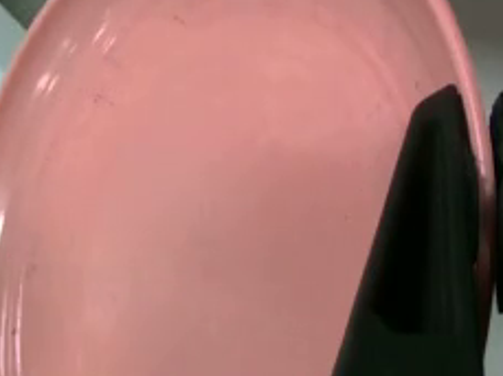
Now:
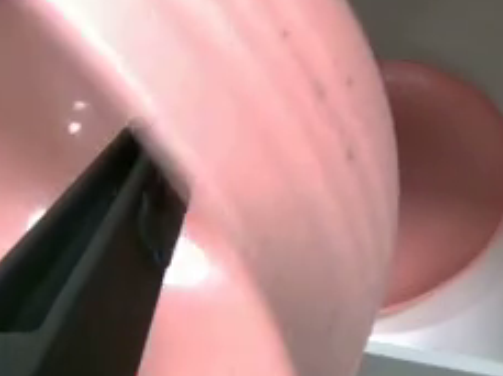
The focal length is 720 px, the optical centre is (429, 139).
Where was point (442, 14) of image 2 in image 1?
out of view
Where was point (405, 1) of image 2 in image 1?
out of view
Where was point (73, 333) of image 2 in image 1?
on the gripper
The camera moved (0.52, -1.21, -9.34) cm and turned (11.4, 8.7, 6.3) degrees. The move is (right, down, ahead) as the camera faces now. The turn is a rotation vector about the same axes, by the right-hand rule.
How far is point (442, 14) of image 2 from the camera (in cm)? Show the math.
Same point in image 1: out of view, so can't triangulate
Depth by eye: about 44.2 cm
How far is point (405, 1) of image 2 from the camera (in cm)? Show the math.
Same point in image 1: out of view, so can't triangulate
Depth by eye: about 45.4 cm
